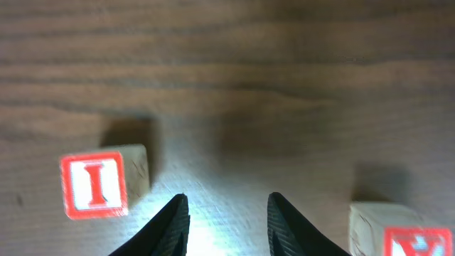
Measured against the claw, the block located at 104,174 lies left.
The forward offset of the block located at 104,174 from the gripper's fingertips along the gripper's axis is 0.6 inches.
